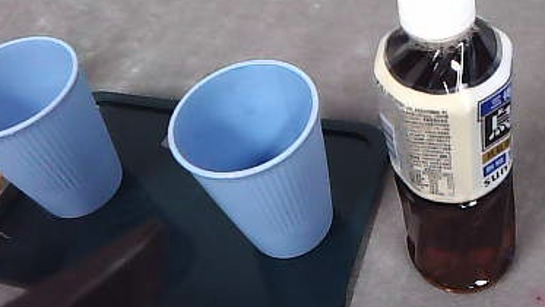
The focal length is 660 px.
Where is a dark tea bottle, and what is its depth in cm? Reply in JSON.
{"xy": [452, 151], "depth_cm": 28.6}
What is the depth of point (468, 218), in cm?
32.8
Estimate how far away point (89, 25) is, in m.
0.598
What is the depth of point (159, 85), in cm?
53.4
